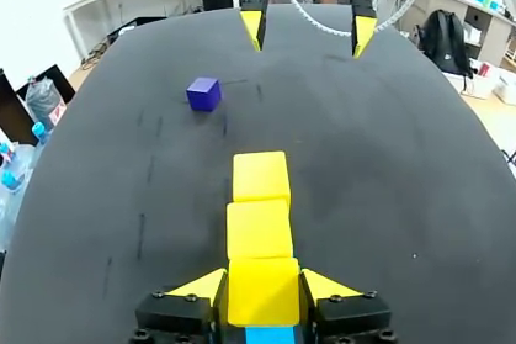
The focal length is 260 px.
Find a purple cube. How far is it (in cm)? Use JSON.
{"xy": [202, 91], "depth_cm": 29.1}
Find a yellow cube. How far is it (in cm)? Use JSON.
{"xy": [264, 291], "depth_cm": 10.0}
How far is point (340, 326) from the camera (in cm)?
6.6
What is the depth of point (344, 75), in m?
0.353
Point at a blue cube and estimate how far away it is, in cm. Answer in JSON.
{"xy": [271, 339], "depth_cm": 13.9}
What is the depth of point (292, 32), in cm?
44.9
